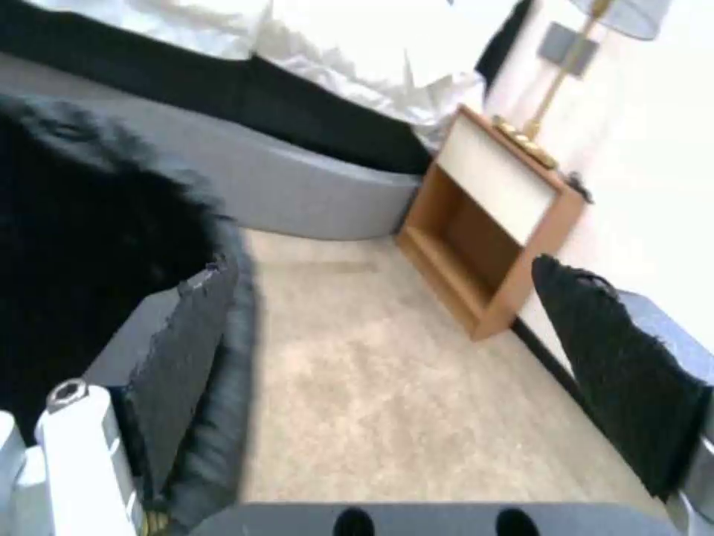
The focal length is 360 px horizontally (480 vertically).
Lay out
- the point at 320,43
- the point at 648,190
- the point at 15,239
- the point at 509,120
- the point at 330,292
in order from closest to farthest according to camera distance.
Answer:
the point at 15,239, the point at 320,43, the point at 330,292, the point at 648,190, the point at 509,120

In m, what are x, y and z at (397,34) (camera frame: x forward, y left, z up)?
(0.908, -0.099, 0.442)

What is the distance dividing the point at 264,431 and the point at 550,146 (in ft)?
4.061

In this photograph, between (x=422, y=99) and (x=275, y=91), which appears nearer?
(x=275, y=91)

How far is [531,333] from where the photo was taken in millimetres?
1336

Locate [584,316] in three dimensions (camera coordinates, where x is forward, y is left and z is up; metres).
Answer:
(0.097, -0.061, -0.010)

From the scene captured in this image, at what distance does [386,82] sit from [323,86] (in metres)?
0.188

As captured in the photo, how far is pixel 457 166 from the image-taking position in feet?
3.879

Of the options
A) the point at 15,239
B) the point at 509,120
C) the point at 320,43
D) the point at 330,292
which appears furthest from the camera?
the point at 509,120

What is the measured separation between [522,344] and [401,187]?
624 millimetres

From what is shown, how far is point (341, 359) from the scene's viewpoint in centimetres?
78.9

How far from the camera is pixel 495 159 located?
1.098 metres

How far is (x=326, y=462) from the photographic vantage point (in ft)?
1.988

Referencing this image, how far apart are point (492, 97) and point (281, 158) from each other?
0.954 metres

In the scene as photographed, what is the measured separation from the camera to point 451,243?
145.9 cm

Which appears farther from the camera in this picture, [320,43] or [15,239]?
[320,43]

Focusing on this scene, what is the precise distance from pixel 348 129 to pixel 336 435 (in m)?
0.618

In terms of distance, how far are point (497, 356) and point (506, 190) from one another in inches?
15.85

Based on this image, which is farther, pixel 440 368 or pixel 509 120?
pixel 509 120

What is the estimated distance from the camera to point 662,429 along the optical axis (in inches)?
2.98

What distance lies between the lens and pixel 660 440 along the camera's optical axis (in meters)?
0.076

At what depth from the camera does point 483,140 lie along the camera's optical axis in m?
1.124

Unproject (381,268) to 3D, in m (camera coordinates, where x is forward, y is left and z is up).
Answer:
(1.171, -0.077, 0.001)
